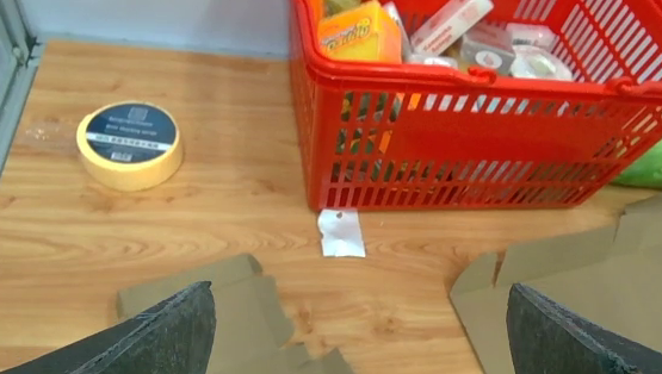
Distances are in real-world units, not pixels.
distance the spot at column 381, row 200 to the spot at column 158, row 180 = 25.8 cm.
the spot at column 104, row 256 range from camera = 54.3 cm.
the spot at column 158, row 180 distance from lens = 60.4 cm.
